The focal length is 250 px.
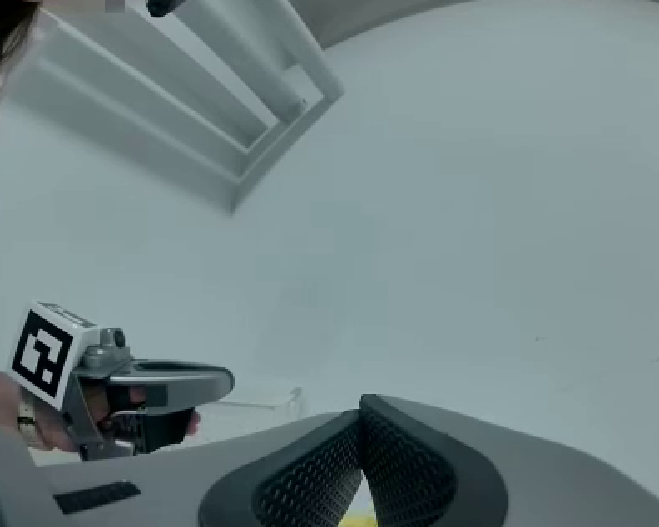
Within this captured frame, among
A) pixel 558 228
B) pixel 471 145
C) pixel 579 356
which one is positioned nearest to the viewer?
pixel 579 356

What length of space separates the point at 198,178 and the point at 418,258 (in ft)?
2.99

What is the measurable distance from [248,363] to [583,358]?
0.91m

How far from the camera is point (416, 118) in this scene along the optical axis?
716mm

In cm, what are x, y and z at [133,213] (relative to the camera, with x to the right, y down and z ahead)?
(-65.1, -17.2, 74.0)

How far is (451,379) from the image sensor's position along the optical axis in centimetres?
47.6

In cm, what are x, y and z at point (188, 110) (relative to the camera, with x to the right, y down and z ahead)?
(-60.7, -65.1, 94.0)

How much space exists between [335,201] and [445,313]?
47.1 cm

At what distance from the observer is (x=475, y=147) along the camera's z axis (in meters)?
0.59

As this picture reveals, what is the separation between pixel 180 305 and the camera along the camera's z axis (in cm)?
84.5

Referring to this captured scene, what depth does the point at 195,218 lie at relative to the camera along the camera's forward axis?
947 millimetres

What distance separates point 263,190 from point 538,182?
3.086 ft

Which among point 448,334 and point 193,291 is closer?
point 448,334

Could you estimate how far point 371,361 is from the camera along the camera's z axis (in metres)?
0.58

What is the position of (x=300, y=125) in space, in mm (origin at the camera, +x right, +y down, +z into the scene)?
(-134, -594, 1026)

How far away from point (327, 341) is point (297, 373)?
0.14 metres

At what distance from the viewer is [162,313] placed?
78.1cm

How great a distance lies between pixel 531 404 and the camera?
366 millimetres

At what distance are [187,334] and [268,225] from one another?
19.63 inches

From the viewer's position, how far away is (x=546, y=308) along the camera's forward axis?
0.40m

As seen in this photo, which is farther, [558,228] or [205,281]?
[205,281]

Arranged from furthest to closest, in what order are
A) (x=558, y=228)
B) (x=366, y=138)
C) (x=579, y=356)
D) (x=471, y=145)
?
(x=366, y=138) → (x=471, y=145) → (x=558, y=228) → (x=579, y=356)

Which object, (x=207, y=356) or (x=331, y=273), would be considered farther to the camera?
(x=207, y=356)
